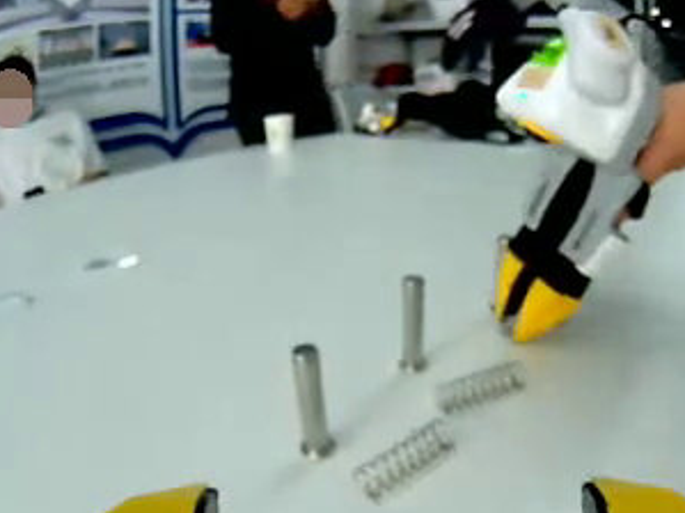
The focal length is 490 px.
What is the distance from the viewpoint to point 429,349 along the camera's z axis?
0.304 metres

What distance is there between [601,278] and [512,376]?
0.649 feet

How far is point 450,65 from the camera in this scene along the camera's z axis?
2262 millimetres

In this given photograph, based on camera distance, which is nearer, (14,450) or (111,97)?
(14,450)

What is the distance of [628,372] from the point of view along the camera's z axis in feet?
0.839

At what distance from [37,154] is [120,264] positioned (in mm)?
1426

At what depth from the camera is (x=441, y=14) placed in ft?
7.999

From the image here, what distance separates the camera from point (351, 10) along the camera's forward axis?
2.830m

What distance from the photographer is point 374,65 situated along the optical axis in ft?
10.030

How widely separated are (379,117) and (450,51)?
1.136 m

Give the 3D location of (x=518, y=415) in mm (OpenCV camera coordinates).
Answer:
(92, 84, 234)

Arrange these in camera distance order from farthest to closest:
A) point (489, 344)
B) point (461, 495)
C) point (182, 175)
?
point (182, 175) > point (489, 344) > point (461, 495)

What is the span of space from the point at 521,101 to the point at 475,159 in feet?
2.507

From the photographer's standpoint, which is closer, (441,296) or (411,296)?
(411,296)

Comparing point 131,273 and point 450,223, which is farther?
point 450,223

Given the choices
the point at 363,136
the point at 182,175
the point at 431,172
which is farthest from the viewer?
the point at 363,136

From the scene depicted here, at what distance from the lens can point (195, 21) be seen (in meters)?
2.172

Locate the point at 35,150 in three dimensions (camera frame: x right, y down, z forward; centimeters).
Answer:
(-115.2, -39.2, 151.5)

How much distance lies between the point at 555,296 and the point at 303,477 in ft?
0.578

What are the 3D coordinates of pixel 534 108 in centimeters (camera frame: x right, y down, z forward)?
(9.6, -7.5, 22.2)

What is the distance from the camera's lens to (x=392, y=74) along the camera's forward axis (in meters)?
2.854

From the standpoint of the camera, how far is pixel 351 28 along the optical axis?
9.374ft

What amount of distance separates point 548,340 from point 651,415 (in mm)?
96
